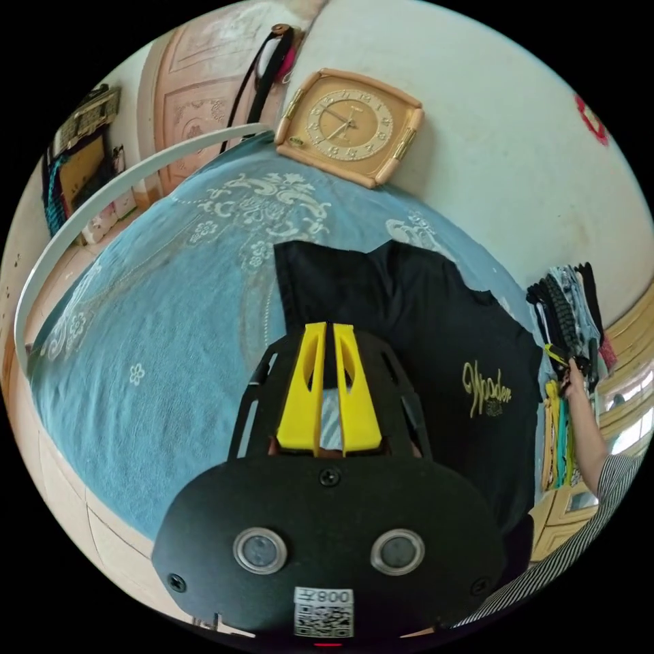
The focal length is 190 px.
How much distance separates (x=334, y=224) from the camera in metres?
0.41

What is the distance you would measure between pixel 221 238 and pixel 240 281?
115 millimetres

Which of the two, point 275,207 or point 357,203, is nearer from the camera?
point 275,207

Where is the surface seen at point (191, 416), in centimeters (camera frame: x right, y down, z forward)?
(-17.1, 10.2, 18.5)

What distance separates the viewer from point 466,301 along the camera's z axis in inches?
17.60

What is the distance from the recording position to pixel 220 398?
20.7cm

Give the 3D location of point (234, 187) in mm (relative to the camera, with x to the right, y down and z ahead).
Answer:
(-250, -375, 375)

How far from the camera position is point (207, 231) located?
0.30m

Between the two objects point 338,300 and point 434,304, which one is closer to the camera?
point 338,300

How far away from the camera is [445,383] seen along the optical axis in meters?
0.32

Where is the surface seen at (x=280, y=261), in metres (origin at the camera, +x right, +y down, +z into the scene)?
(-0.088, -0.124, 0.313)

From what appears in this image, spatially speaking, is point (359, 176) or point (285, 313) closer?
point (285, 313)

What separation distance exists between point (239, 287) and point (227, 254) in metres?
0.08

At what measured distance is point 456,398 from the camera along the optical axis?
0.32 m

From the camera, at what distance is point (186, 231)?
0.930ft

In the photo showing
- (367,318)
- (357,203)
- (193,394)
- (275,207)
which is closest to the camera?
(193,394)

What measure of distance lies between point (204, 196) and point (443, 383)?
671 mm

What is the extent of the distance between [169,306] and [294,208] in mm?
350

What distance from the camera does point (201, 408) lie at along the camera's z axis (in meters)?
0.19

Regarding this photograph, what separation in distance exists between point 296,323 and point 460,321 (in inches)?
15.30

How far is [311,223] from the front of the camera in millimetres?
393

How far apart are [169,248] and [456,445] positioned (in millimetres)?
650

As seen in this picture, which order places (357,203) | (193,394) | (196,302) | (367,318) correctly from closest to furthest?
1. (193,394)
2. (196,302)
3. (367,318)
4. (357,203)
